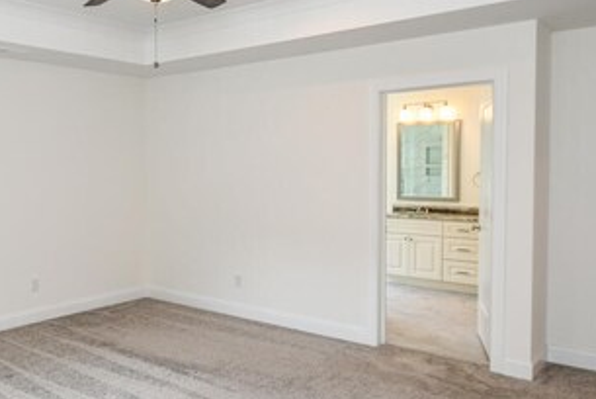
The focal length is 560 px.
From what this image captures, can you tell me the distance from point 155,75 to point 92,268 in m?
2.14

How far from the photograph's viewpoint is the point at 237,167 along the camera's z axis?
5.47m

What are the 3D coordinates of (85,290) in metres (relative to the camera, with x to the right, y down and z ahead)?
(-2.16, 0.92, 5.40)

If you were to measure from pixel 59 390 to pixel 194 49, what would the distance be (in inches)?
117

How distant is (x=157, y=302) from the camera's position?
5.90m

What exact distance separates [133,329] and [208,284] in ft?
3.40

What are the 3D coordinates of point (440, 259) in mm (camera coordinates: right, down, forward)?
(1527, 654, 6889)

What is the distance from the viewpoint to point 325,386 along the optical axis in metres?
3.91

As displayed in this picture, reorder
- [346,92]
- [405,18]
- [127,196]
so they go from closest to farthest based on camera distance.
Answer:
[405,18], [346,92], [127,196]

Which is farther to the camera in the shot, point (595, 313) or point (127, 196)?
point (127, 196)

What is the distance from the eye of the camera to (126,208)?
5838 millimetres

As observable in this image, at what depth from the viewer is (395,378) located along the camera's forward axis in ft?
13.6

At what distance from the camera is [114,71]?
539 cm

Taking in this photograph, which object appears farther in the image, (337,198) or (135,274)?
(135,274)

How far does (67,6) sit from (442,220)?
467 cm

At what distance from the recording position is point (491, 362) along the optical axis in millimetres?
4393

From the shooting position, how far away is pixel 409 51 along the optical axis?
15.0ft

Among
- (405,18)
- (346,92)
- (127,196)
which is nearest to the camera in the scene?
(405,18)

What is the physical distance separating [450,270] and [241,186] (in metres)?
2.75

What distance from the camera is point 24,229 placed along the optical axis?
188 inches

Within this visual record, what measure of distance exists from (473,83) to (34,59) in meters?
3.62

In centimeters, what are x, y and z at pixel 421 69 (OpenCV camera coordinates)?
(89, -100, 452)

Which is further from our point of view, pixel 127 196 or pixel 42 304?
pixel 127 196
